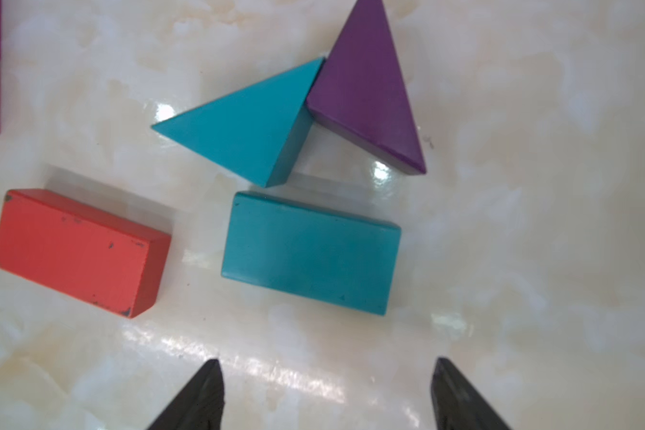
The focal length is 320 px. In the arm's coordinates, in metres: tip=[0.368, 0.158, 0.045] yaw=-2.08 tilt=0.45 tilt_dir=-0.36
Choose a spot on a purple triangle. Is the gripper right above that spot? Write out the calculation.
Purple triangle: pixel (368, 85)
Spot straight below the gripper: (335, 331)
Error right in the picture ≈ 0.011 m
Error up in the picture ≈ 0.082 m
Picture right, in the arm's axes = (cos(yaw), sin(yaw)) = (cos(-2.08), sin(-2.08)) = (-0.487, -0.873)
Picture up, in the arm's axes = (-sin(yaw), cos(yaw)) = (0.873, -0.487)
Move = error right × picture right + error up × picture up = 0.011 × (-0.487, -0.873) + 0.082 × (0.873, -0.487) = (0.066, -0.050) m
New position = tip + move = (0.368, 0.158) + (0.066, -0.050) = (0.434, 0.108) m
Distance to move = √(0.066² + (-0.050)²) = 0.083 m
Lined up (within 0.02 m)? 0.083 ≥ 0.02, so no
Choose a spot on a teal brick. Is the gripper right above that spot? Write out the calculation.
Teal brick: pixel (310, 250)
Spot straight below the gripper: (335, 331)
Error right in the picture ≈ -0.007 m
Error up in the picture ≈ 0.034 m
Picture right, in the arm's axes = (cos(yaw), sin(yaw)) = (cos(-2.08), sin(-2.08)) = (-0.487, -0.873)
Picture up, in the arm's axes = (-sin(yaw), cos(yaw)) = (0.873, -0.487)
Move = error right × picture right + error up × picture up = -0.007 × (-0.487, -0.873) + 0.034 × (0.873, -0.487) = (0.033, -0.010) m
New position = tip + move = (0.368, 0.158) + (0.033, -0.010) = (0.401, 0.148) m
Distance to move = √(0.033² + (-0.010)²) = 0.034 m
Lined up (within 0.02 m)? 0.034 ≥ 0.02, so no
